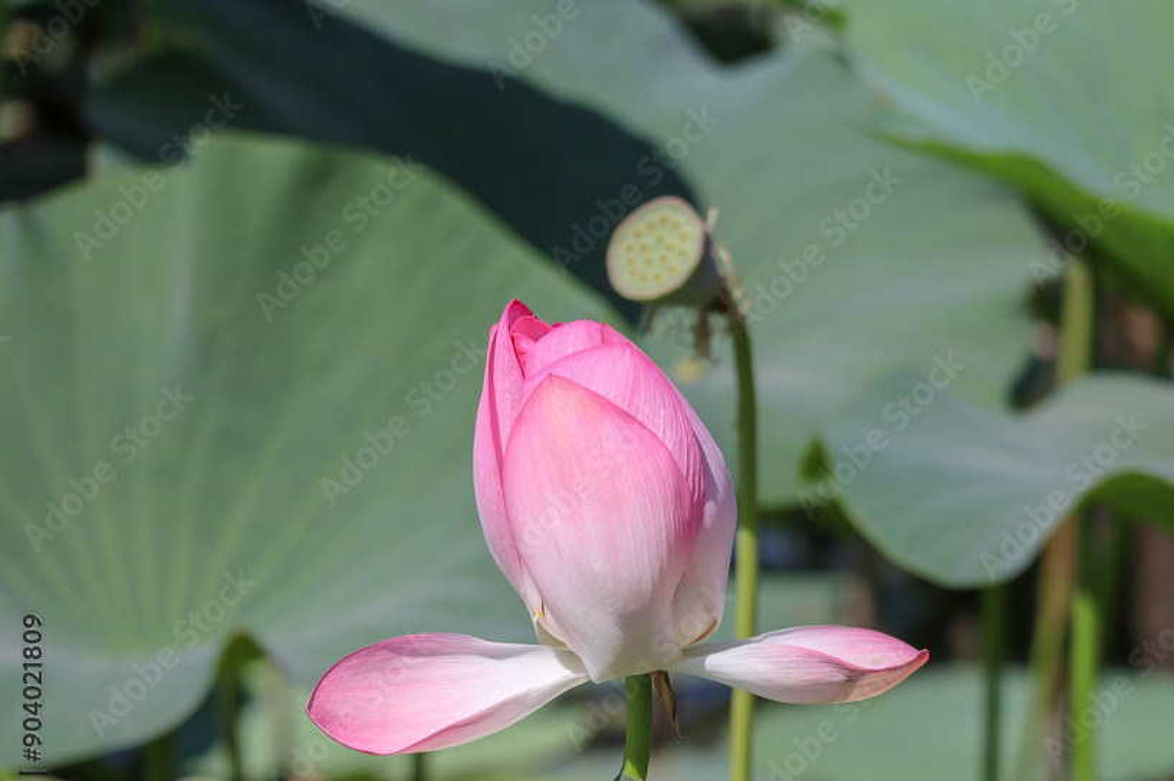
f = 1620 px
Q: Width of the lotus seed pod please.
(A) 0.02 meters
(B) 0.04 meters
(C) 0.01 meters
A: B
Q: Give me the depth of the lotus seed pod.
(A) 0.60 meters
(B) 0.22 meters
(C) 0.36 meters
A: A
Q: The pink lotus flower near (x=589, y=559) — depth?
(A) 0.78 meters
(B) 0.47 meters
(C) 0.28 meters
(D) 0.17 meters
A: B
